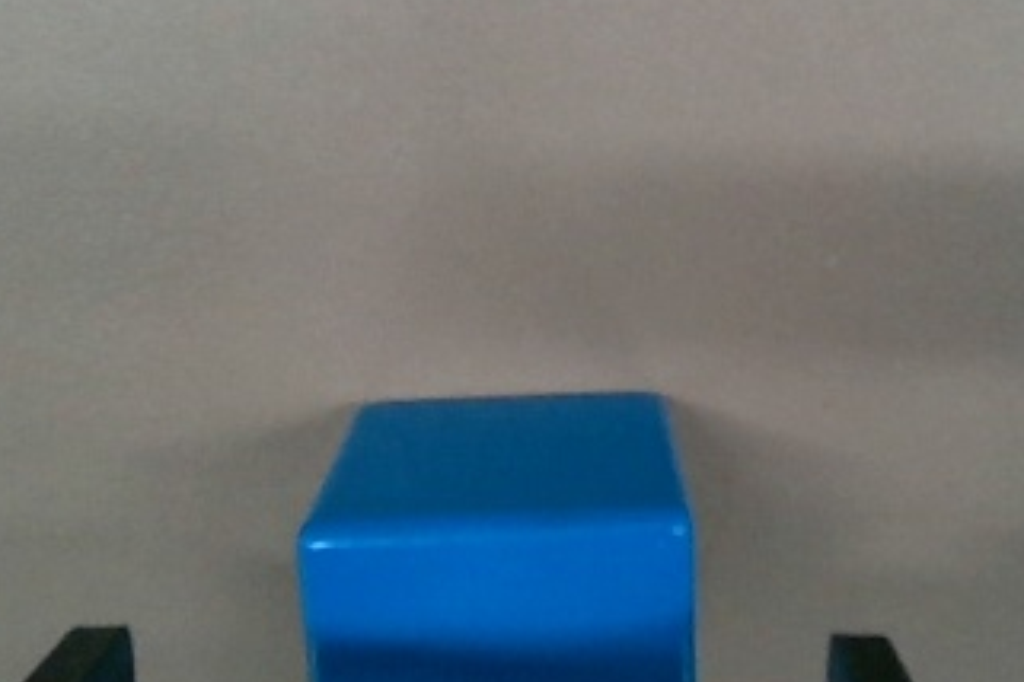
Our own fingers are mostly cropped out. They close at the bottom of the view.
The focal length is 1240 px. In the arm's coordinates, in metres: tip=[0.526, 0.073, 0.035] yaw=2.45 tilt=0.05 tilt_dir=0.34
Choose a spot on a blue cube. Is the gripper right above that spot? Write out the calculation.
Blue cube: at (499, 629)
Going straight down, the gripper lands at: (494, 670)
Offset right in the image ~ 0.001 m
Offset up in the image ~ 0.007 m
Image right, in the arm's axes = (cos(yaw), sin(yaw)) = (cos(2.45), sin(2.45)) = (-0.770, 0.638)
Image up, in the arm's axes = (-sin(yaw), cos(yaw)) = (-0.638, -0.770)
Move = offset right * image right + offset up * image up = 0.001 * (-0.770, 0.638) + 0.007 * (-0.638, -0.770) = (-0.005, -0.005) m
Goal = tip + move = (0.526, 0.073) + (-0.005, -0.005) = (0.521, 0.068) m
Distance to move = sqrt((-0.005)**2 + (-0.005)**2) = 0.007 m
Lined up (within 0.02 m)? 0.007 < 0.02, so yes
